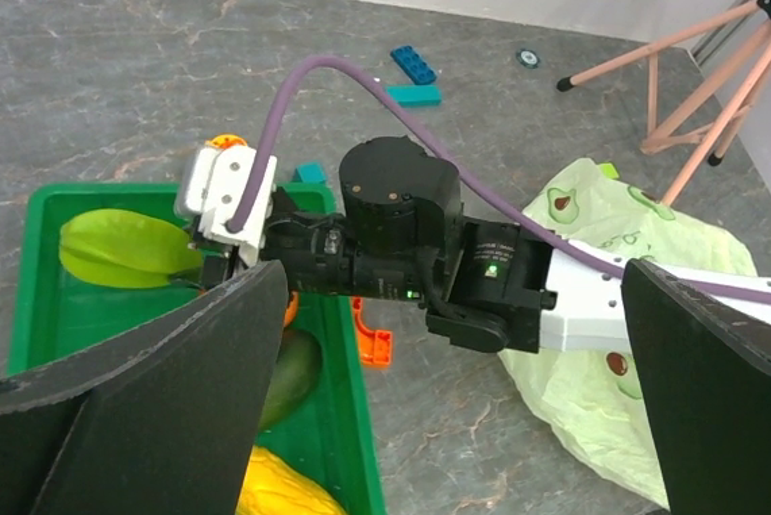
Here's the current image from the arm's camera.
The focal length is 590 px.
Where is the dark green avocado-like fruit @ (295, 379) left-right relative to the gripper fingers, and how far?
Left: 13.3 cm.
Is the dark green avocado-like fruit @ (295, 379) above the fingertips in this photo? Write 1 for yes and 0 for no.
0.
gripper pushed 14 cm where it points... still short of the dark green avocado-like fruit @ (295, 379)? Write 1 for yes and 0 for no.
0
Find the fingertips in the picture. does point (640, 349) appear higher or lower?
Lower.
